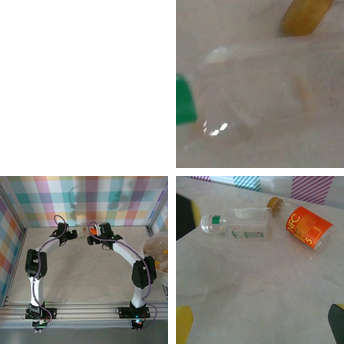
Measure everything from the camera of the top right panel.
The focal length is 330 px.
Which is closer to the camera if you compare the spot at [290, 12] and the spot at [231, 77]?
=> The spot at [231, 77]
Of the spot at [289, 5] and the spot at [216, 99], which is a longer way from the camera?
=> The spot at [289, 5]
What distance is the spot at [193, 31] from the camera at?
=> 23.7 centimeters
